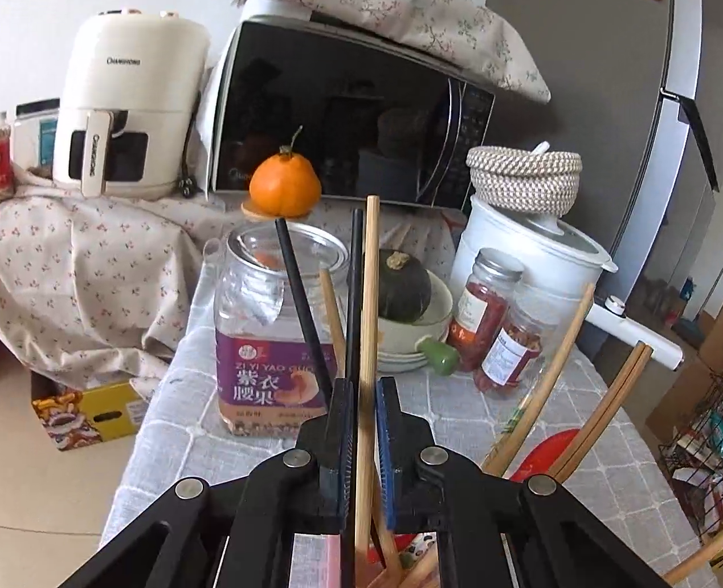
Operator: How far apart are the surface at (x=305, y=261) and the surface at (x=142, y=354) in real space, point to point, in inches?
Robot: 16.6 inches.
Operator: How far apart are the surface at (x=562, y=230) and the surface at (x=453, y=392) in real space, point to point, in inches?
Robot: 12.6 inches.
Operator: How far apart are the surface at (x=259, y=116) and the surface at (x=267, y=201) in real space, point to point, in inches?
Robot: 5.9 inches.
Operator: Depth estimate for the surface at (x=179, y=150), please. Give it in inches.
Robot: 18.2 inches.
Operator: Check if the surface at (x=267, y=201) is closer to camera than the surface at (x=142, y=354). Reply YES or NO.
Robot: YES.
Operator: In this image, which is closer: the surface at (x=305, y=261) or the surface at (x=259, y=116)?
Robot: The surface at (x=305, y=261).
